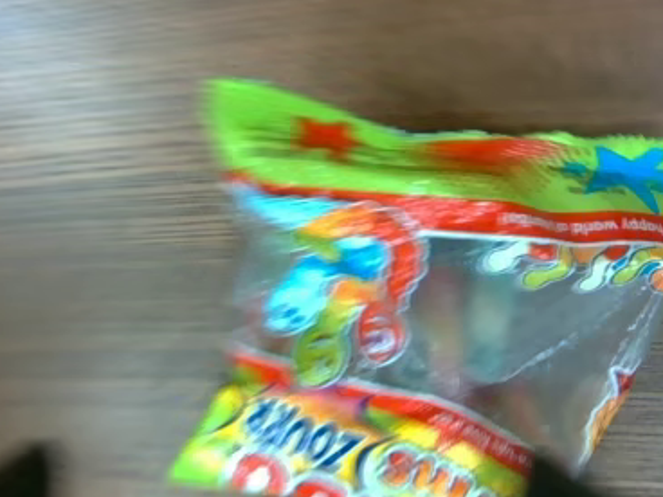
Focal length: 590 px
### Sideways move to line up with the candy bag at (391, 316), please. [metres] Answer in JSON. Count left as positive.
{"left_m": -0.031}

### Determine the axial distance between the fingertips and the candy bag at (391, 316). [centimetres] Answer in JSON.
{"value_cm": 7.8}

